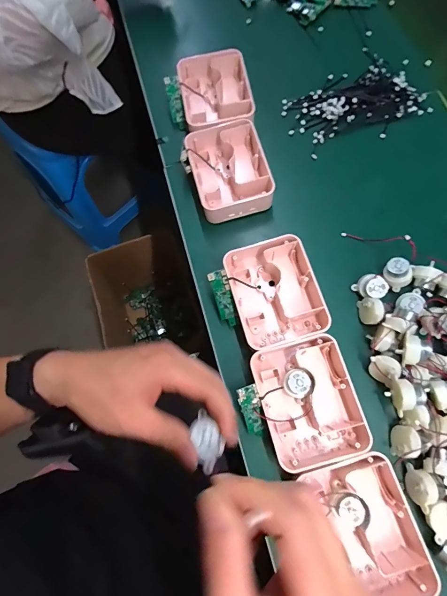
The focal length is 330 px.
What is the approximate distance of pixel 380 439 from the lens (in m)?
0.382

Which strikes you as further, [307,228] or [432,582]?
[307,228]

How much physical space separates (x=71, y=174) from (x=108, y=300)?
15.86 inches

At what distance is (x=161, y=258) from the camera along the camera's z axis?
3.854ft

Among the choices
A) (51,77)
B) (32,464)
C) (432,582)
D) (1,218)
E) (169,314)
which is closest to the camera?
(432,582)

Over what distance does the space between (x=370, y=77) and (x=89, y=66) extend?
0.538 m

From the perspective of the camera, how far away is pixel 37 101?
0.704 metres

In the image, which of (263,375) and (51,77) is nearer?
(263,375)

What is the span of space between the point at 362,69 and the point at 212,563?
654 mm

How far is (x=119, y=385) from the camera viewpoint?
25.2 cm

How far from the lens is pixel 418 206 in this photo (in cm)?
48.1

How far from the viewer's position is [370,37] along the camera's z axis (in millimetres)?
535

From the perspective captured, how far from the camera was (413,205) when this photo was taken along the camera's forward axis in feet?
1.579

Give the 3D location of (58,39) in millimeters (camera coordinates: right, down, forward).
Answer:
(-281, -439, 566)

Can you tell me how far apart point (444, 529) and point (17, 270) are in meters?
1.465

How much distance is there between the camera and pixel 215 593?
0.501 ft

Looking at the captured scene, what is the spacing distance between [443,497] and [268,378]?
207 mm

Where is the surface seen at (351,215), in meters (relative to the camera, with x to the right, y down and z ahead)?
(0.185, -0.119, 0.480)

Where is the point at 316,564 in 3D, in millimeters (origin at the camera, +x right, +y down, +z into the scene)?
(41, 117, 146)

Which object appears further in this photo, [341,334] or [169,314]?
[169,314]

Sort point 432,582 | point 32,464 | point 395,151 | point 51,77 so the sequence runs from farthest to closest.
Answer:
point 51,77 > point 395,151 > point 32,464 > point 432,582

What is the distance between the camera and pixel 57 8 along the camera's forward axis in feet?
1.717

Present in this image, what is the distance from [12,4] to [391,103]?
23.49 inches
